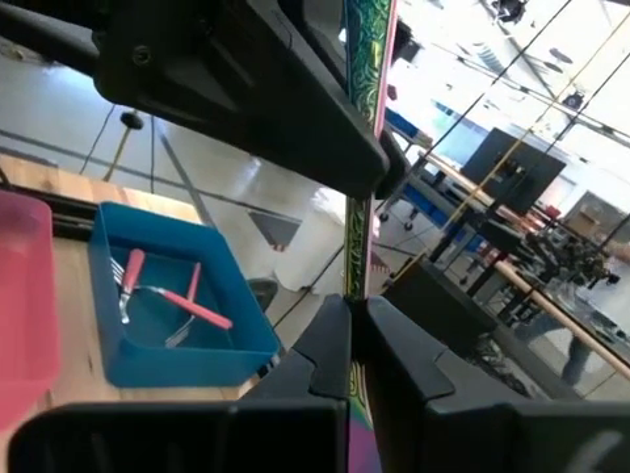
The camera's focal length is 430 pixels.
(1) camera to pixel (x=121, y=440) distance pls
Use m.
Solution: About 0.03 m from the camera.
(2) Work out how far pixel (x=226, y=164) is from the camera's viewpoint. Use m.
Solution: The camera is 3.76 m from pixel (x=226, y=164).
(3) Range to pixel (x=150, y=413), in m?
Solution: Maybe 0.03 m.
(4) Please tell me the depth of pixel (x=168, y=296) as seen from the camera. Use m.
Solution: 0.55 m, roughly.
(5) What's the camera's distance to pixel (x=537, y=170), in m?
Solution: 2.70 m, roughly.
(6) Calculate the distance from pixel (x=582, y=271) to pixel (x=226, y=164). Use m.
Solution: They're about 2.85 m apart.
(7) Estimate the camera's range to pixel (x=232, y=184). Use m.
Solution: Looks like 3.45 m.
